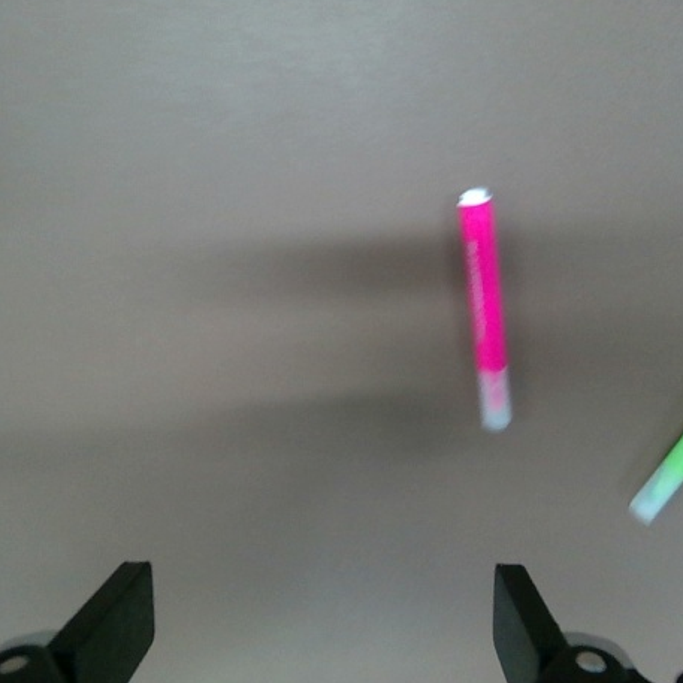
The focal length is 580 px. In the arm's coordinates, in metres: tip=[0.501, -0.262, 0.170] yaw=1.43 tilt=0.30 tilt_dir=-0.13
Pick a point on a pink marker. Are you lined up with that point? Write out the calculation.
Pink marker: pixel (474, 208)
Where the gripper would land: (341, 353)
Error right in the picture ≈ 0.070 m
Error up in the picture ≈ 0.078 m
Picture right, in the arm's axes = (cos(yaw), sin(yaw)) = (cos(1.43), sin(1.43)) = (0.140, 0.990)
Picture up, in the arm's axes = (-sin(yaw), cos(yaw)) = (-0.990, 0.140)
Move = error right * picture right + error up * picture up = 0.070 * (0.140, 0.990) + 0.078 * (-0.990, 0.140) = (-0.067, 0.080) m
New position = tip + move = (0.501, -0.262) + (-0.067, 0.080) = (0.434, -0.182) m
Length of the move = sqrt((-0.067)^2 + 0.080^2) = 0.104 m
Lined up (within 0.02 m)? 0.104 >= 0.02, so no
